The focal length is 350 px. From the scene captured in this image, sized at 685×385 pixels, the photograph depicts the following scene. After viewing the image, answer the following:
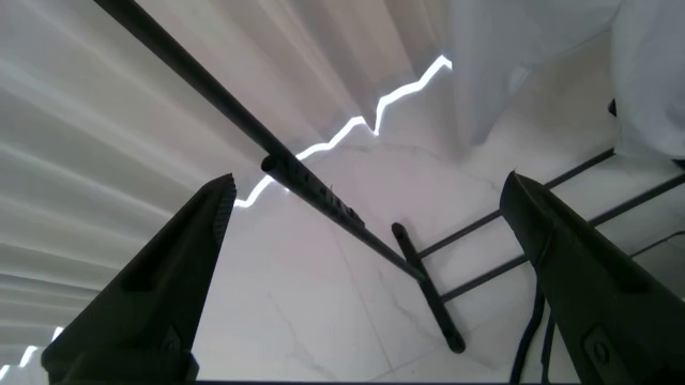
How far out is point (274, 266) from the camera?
127.8cm

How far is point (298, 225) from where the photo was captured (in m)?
1.31

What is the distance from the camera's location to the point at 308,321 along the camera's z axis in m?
1.13

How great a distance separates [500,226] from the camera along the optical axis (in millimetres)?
993

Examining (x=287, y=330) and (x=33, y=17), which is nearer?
(x=33, y=17)

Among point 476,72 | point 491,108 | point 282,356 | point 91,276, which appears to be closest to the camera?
point 476,72

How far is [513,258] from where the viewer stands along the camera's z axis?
3.112 ft

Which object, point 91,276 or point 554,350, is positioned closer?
point 554,350

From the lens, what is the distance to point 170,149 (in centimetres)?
116.3

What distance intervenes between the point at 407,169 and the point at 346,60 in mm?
423

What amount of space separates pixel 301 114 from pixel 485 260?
78.7 centimetres

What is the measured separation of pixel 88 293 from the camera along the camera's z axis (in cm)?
140.0

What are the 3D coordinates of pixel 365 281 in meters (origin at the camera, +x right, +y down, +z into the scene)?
(0.081, 0.276, 1.106)

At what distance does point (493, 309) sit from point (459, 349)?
0.456 ft

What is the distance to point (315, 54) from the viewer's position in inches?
42.81

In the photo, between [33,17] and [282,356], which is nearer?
[33,17]

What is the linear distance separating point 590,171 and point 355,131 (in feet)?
2.56

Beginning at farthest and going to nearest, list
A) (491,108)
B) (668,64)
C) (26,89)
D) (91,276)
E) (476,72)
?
(91,276)
(26,89)
(491,108)
(476,72)
(668,64)

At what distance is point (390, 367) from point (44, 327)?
1562 mm

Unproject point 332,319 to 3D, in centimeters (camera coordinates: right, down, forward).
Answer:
(-2.4, 39.4, 110.2)

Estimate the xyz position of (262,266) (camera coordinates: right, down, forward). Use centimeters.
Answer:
(-28.8, 26.9, 130.1)

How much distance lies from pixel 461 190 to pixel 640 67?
24.48 inches

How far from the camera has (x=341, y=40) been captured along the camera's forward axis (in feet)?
3.63
